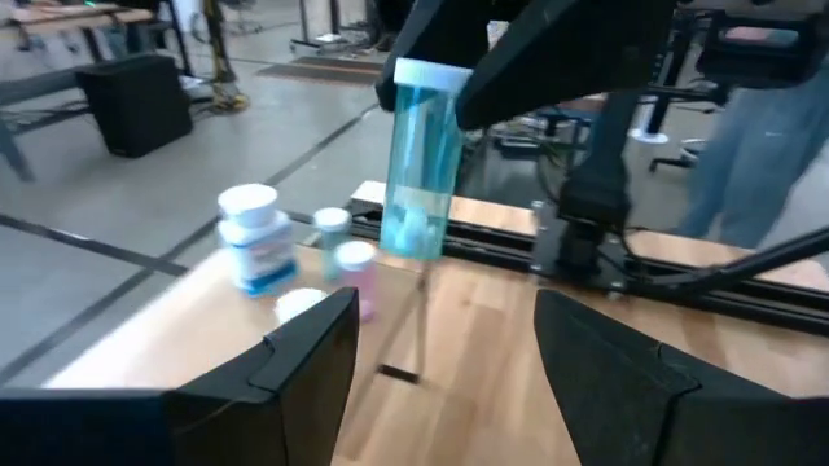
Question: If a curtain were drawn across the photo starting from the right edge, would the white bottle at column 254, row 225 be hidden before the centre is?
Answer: no

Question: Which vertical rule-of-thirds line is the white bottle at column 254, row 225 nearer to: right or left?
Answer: left

